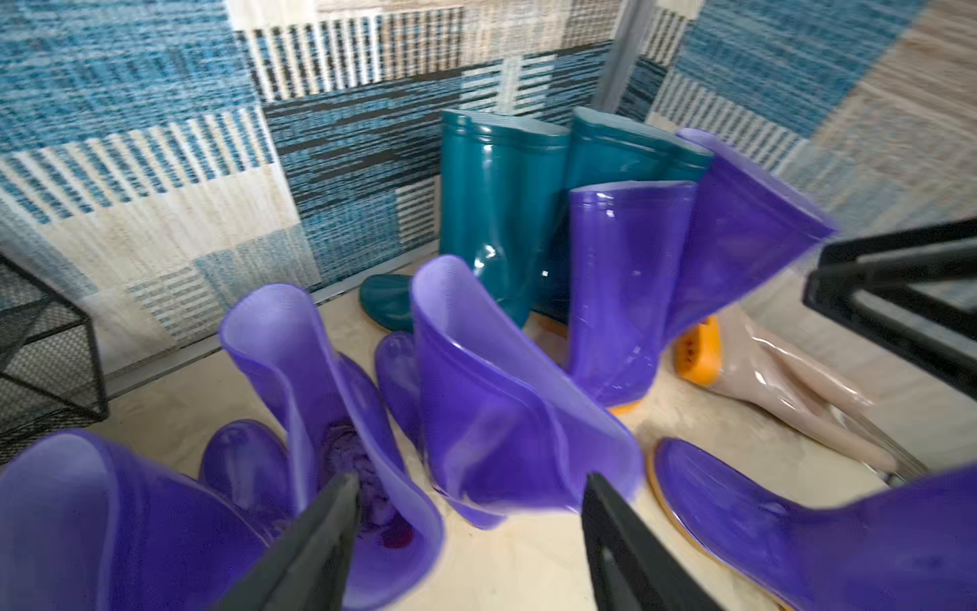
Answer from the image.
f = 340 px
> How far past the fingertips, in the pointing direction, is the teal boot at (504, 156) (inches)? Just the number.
12.7
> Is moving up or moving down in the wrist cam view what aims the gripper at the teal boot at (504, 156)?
up
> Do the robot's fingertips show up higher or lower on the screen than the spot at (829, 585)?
higher
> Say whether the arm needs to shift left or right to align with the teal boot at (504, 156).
right
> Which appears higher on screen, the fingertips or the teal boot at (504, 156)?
the teal boot at (504, 156)
